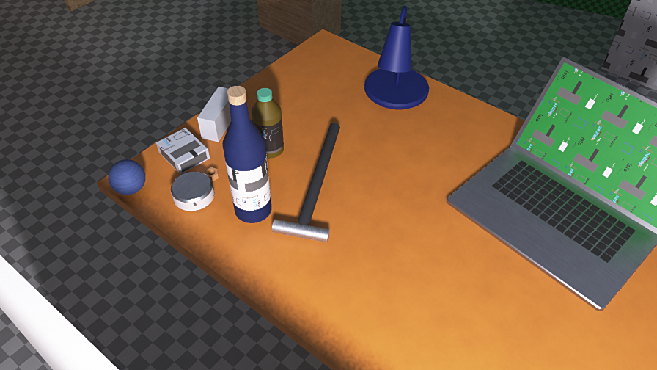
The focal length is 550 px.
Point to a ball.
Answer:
[126, 177]

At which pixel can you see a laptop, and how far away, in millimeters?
[575, 185], 1170 millimeters

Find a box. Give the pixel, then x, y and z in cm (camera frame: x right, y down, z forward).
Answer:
(182, 150), at (-31.5, -7.4, 120.2)

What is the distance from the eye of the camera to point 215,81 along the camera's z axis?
2735 millimetres

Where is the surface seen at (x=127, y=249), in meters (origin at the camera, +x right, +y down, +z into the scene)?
(-0.744, 0.238, 2.058)

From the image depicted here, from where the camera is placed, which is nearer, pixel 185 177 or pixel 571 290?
pixel 571 290

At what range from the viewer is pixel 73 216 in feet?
7.09

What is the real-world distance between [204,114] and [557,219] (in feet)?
2.55

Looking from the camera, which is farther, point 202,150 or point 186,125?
point 186,125

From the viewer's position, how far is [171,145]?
1212 millimetres

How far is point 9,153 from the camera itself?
2388 millimetres

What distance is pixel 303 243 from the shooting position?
1.08 metres

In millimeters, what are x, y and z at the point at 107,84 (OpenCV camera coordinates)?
(-1081, -489, 2712)

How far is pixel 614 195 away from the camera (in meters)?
1.12

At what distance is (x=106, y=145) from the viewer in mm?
2426

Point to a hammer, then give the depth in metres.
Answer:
(312, 197), 1.123 metres

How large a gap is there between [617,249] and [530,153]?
0.27 meters

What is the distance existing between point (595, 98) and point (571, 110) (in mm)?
51

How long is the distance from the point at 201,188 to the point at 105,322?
3.250 feet

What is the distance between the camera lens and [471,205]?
1129 mm

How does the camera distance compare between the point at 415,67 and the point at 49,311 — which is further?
the point at 415,67
